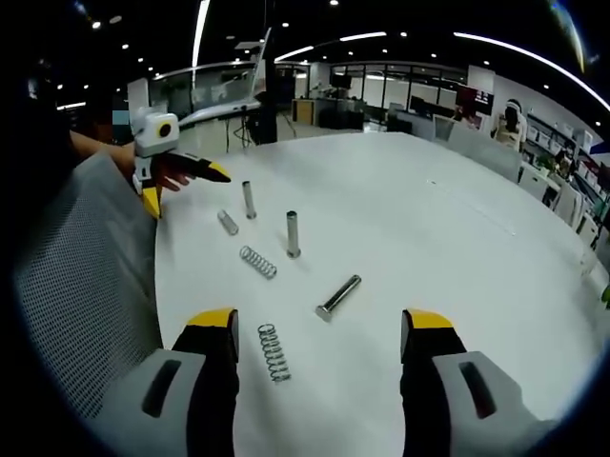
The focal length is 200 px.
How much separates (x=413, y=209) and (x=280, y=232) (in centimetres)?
23.9

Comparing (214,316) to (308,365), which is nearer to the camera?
(214,316)

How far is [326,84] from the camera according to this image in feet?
15.152

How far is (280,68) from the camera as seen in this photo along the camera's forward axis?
4.239 metres

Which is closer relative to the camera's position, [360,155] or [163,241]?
[163,241]

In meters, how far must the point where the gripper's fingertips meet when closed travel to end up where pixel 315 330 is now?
0.053

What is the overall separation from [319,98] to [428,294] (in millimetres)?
4992

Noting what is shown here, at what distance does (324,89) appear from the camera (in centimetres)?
432.1

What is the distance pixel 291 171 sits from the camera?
0.468 meters

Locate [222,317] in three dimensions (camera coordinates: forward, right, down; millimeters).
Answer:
(79, -41, 42)

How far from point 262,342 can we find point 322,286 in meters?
0.087

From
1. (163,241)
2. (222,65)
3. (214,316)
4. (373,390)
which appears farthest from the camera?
(222,65)

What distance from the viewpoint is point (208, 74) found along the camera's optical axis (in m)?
3.183

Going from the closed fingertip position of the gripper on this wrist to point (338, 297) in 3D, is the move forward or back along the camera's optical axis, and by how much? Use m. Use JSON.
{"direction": "forward", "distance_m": 0.064}

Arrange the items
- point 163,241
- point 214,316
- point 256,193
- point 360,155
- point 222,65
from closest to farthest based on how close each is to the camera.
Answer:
1. point 214,316
2. point 163,241
3. point 256,193
4. point 360,155
5. point 222,65

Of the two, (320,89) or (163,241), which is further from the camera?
(320,89)

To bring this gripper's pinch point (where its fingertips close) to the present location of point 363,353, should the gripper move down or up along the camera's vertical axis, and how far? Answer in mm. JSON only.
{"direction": "down", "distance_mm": 49}

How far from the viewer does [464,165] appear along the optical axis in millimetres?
658

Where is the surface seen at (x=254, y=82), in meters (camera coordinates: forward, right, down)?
(0.440, -0.161, -0.402)

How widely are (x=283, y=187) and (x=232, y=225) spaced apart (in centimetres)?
14.8

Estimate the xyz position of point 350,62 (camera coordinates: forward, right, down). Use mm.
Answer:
(4257, 1086, -4673)

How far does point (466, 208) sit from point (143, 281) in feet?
2.091

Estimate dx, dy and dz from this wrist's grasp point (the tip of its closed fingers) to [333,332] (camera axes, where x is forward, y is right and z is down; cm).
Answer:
(3.9, 1.5, 3.5)

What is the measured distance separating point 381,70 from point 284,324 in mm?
5926

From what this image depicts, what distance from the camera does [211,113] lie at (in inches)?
17.48

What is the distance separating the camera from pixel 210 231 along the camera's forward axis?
0.936 ft

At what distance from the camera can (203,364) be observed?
0.049 m
